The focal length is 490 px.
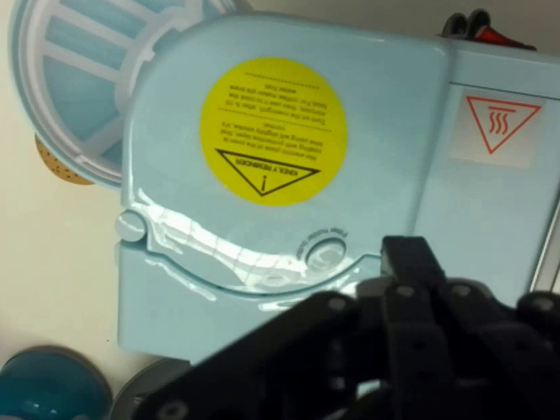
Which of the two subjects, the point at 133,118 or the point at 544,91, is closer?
the point at 544,91

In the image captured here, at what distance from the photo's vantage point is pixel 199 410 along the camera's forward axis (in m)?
0.089

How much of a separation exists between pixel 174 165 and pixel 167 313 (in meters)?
0.080

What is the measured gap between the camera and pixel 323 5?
1.274 ft

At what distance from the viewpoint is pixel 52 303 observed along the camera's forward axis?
0.526 m

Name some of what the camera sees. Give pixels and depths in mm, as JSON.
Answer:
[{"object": "round button", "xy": [325, 254], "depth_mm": 230}]

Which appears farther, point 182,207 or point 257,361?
point 182,207

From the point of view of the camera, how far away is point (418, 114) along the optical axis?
20.3 centimetres

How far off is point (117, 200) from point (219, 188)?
272 mm

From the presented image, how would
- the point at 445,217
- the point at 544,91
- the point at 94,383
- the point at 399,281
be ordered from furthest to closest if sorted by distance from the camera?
the point at 94,383 → the point at 445,217 → the point at 544,91 → the point at 399,281

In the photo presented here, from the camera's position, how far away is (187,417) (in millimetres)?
87

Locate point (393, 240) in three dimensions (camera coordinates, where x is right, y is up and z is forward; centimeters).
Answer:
(3.7, -1.0, 16.1)

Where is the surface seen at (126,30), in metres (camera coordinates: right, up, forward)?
(-0.079, 0.093, 0.261)

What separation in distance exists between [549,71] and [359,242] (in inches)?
4.22

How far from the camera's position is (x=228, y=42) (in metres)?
0.206

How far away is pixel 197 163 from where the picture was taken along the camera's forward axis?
0.226 m

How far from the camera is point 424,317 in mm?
113

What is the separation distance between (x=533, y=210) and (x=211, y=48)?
0.157 m
